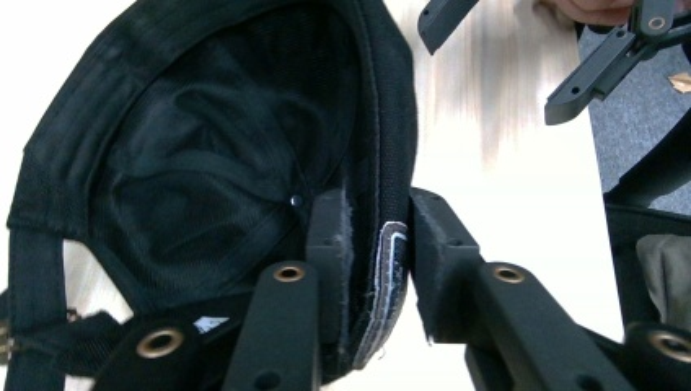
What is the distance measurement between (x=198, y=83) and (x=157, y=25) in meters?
0.036

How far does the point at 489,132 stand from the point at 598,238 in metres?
0.087

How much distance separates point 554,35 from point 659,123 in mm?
1177

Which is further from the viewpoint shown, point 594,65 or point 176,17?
point 176,17

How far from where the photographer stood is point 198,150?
21.2 centimetres

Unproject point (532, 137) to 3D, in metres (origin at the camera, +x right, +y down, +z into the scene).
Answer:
(0.118, -0.037, 0.223)

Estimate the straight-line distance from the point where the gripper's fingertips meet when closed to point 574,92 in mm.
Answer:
108

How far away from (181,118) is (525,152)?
212mm

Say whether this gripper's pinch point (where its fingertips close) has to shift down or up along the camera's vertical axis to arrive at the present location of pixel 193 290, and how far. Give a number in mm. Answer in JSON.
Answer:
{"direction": "down", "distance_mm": 44}

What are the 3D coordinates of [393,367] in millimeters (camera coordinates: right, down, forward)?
(24, 87, 178)

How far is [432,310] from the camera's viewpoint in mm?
78

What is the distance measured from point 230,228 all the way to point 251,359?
15.7cm

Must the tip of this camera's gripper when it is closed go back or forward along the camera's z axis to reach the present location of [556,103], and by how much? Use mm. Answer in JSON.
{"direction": "forward", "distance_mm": 35}

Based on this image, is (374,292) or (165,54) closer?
(374,292)

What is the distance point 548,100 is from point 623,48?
0.107ft

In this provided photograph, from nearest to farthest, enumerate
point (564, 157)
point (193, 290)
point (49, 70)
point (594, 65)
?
point (594, 65)
point (193, 290)
point (564, 157)
point (49, 70)

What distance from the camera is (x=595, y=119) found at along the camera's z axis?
3.542ft

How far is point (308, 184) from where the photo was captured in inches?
8.12

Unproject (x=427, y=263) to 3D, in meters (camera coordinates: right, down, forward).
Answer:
(0.019, 0.016, 0.082)

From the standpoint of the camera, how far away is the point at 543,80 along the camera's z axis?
0.781 feet

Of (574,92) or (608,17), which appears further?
(608,17)

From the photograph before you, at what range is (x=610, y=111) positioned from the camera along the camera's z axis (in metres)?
1.092

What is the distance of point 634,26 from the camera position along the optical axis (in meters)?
0.145

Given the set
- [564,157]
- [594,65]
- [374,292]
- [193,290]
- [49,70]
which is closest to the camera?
[374,292]

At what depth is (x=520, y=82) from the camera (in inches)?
9.36

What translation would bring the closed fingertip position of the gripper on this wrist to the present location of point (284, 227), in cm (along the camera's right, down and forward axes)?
(-4.5, 1.1, 8.9)

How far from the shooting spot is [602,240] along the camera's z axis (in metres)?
0.201
